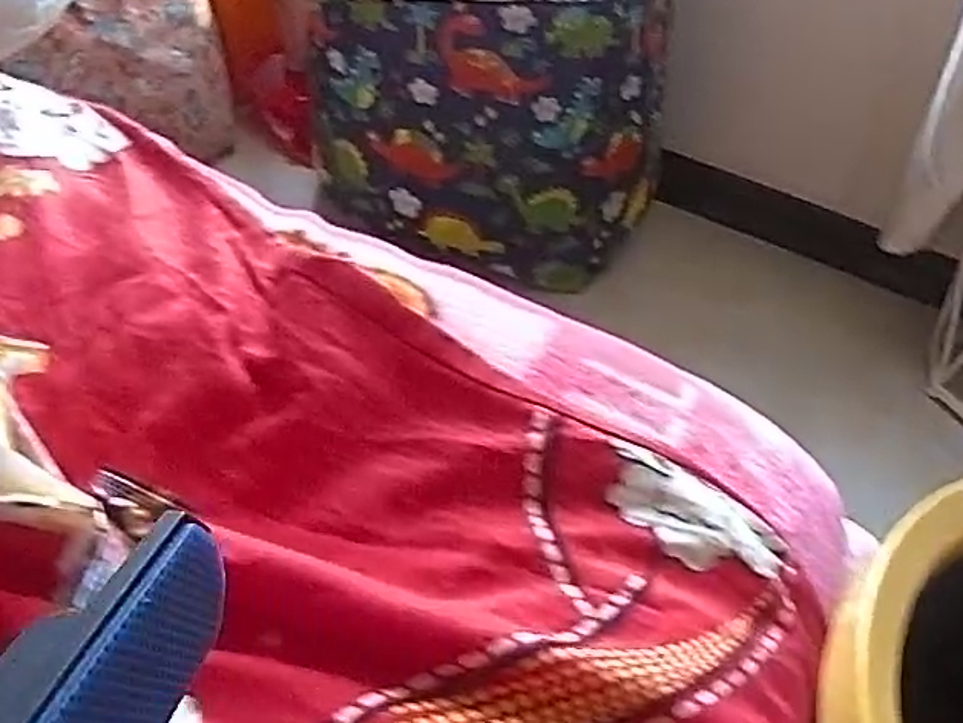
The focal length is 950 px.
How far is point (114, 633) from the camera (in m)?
0.084
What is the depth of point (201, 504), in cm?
29.6
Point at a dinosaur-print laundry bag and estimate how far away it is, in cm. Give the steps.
Pixel: (488, 131)
Edge pixels: (313, 32), (664, 67)
Size in the image = sqrt((664 - 313)**2 + (67 - 32)**2) = 353 px
Physical size ~ 49.2 cm
Depth = focal length * physical size / size in the image = 950 * 49.2 / 353 = 132.4 cm
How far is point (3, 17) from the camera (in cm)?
106.7
